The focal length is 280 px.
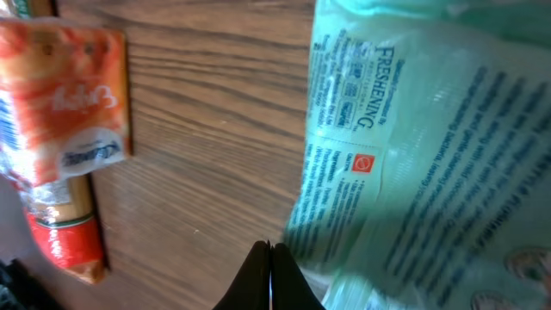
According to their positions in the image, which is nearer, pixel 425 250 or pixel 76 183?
pixel 425 250

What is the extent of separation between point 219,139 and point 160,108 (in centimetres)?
4.1

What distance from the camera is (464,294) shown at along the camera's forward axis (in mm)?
90

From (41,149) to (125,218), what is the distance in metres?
0.090

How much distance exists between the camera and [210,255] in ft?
0.528

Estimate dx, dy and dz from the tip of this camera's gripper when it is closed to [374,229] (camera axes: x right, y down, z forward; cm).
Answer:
(3.7, -0.8, 0.5)

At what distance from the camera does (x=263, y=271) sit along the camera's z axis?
0.234 ft

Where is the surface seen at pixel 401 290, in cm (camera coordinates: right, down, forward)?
(4.7, 5.0, 10.1)

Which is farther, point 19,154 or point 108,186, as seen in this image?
point 108,186

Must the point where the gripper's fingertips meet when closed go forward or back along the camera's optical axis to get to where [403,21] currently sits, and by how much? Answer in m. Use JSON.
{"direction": "back", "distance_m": 0.017}

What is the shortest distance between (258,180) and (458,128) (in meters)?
0.077

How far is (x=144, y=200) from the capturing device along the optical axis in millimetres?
183

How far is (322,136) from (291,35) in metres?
0.037

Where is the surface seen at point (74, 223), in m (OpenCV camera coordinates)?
(-0.152, 0.053, 0.211)

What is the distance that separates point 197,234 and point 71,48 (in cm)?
11.2

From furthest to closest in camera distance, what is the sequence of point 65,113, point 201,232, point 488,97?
1. point 201,232
2. point 65,113
3. point 488,97

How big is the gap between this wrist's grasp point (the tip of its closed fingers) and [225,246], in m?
0.064

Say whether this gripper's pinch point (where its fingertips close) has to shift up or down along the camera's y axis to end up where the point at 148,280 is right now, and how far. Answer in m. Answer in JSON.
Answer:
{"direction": "down", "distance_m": 0.063}

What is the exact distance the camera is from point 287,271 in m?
0.070

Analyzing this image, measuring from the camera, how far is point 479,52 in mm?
72

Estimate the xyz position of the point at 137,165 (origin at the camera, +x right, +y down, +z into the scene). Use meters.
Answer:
(-0.085, 0.007, 0.175)

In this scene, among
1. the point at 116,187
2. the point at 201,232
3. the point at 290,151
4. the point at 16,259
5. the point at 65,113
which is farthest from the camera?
the point at 16,259

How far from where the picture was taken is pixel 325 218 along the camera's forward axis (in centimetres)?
10.8

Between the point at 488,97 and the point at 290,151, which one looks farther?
the point at 290,151

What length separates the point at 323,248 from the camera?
112 mm

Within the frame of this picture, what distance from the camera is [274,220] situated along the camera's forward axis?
0.127 meters

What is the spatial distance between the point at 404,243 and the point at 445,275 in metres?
0.016
